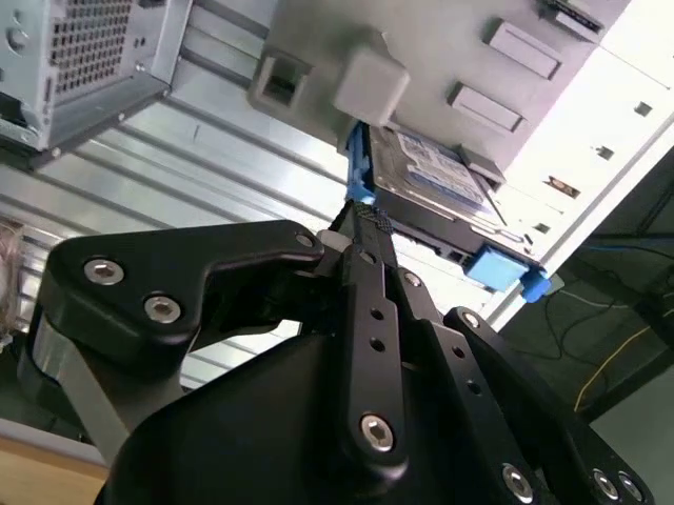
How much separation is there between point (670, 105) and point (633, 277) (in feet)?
4.003

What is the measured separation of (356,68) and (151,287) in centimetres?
14.5

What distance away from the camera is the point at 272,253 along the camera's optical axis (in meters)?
0.100

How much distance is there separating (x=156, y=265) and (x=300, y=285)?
0.039 metres

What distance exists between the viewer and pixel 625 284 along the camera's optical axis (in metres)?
1.336

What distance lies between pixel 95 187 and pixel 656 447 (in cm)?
185.7

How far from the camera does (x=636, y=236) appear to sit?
118.5cm

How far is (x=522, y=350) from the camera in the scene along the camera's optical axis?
5.022 feet

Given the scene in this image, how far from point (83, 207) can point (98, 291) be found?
1.268ft

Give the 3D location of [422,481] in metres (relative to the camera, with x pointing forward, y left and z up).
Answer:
(0.066, -0.014, -0.037)

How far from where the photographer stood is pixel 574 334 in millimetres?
1481

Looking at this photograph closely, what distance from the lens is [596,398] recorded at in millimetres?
1644

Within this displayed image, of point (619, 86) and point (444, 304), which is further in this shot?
point (444, 304)

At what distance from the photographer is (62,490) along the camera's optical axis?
2.941 ft

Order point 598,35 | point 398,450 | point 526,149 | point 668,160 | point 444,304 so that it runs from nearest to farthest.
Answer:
1. point 398,450
2. point 598,35
3. point 526,149
4. point 444,304
5. point 668,160

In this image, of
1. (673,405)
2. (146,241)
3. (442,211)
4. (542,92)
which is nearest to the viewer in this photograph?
(146,241)

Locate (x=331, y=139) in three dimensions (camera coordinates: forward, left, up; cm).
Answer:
(34.3, 0.3, 9.1)

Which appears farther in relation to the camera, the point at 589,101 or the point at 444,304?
the point at 444,304

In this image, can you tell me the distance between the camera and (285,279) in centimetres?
10.6

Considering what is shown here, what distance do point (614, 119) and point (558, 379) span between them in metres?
1.541

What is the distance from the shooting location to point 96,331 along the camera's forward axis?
0.219 feet

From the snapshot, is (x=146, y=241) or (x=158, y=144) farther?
(x=158, y=144)

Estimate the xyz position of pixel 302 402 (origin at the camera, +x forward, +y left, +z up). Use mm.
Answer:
(72, 6, -26)
